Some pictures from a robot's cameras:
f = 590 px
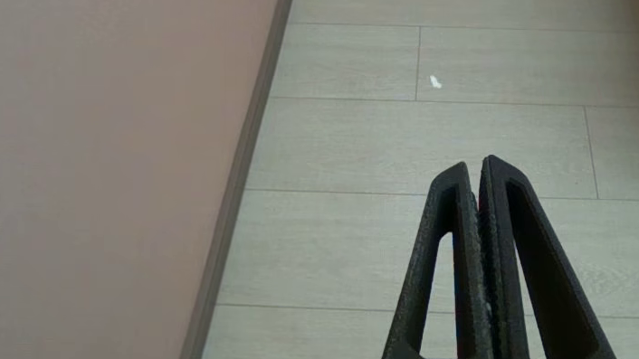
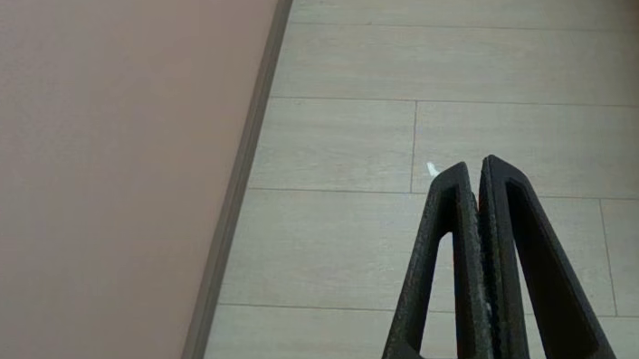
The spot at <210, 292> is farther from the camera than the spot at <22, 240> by 33.5 cm.
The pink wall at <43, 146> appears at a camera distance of 52.8 cm.
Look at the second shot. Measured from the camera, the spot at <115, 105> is 63.1 cm away.
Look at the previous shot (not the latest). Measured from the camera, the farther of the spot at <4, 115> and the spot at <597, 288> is the spot at <597, 288>.
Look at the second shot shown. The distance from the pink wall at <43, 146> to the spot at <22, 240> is 7.9 cm.
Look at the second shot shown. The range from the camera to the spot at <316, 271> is 85.7 cm.
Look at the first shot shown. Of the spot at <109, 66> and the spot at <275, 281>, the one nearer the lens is the spot at <109, 66>.
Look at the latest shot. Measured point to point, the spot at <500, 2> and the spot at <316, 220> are 59.4 cm apart.
